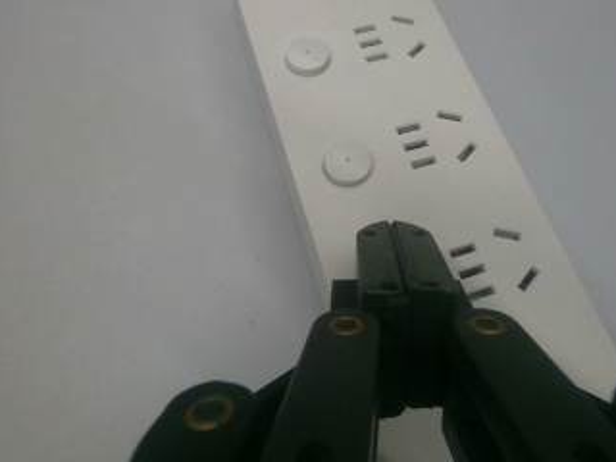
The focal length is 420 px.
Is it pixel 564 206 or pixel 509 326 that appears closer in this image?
pixel 509 326

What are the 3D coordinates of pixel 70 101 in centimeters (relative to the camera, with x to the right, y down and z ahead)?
(-9.3, -5.1, 17.3)

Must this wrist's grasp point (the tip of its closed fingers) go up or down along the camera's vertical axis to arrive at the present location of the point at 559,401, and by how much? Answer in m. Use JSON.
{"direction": "down", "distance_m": 0.016}

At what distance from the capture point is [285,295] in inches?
5.61

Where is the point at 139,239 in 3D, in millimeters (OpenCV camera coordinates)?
(-58, 3, 151)

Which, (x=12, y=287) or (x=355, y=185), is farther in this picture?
(x=12, y=287)

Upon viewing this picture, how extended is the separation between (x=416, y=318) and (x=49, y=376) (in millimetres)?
121

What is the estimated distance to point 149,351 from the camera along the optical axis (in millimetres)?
137

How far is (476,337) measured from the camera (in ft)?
0.215

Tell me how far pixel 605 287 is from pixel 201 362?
0.463 ft

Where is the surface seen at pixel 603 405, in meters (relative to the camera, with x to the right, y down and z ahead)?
(0.043, 0.026, 0.057)

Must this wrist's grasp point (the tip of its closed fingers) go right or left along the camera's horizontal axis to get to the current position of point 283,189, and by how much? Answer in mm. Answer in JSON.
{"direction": "left", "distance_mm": 27}

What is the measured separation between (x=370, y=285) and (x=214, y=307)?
8.0 cm

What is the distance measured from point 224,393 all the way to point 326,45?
0.115 meters

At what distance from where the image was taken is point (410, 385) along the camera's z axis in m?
0.074

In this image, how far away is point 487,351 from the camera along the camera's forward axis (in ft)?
0.205

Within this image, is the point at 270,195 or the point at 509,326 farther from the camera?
the point at 270,195

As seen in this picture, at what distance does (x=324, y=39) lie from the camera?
14.1cm

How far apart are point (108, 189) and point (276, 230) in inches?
2.49

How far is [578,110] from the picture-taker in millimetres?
167

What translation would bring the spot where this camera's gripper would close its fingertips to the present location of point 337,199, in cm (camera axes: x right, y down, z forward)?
(-1.0, -1.5, 0.8)

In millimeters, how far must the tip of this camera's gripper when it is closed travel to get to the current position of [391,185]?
22

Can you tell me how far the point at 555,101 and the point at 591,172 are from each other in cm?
3.5

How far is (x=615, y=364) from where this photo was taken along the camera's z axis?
81 millimetres

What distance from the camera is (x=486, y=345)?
0.209ft

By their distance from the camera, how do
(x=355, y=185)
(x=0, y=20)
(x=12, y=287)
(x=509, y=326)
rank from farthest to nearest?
1. (x=0, y=20)
2. (x=12, y=287)
3. (x=355, y=185)
4. (x=509, y=326)

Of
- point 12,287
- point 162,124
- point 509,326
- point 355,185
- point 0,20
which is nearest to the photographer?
point 509,326
